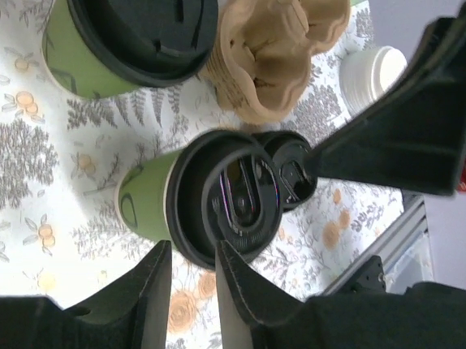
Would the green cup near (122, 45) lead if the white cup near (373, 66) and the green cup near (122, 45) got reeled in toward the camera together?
yes
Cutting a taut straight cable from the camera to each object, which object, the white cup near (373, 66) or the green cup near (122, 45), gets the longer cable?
the white cup
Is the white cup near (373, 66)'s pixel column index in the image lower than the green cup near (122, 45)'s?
no
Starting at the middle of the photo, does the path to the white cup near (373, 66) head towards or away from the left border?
away from
